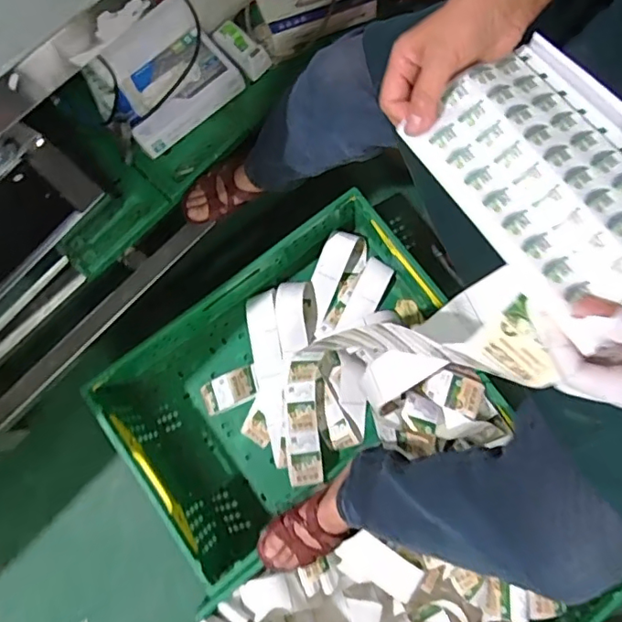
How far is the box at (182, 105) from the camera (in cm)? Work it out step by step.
Edge pixels: (132, 137), (230, 60)
Physical span ~ 23.3 cm
Span in the image = sqrt((230 - 132)**2 + (137 - 60)**2) = 125 px
Focal length ~ 540 px
Distance from the camera = focal length * physical span / span in the image = 540 * 23.3 / 125 = 100.7 cm
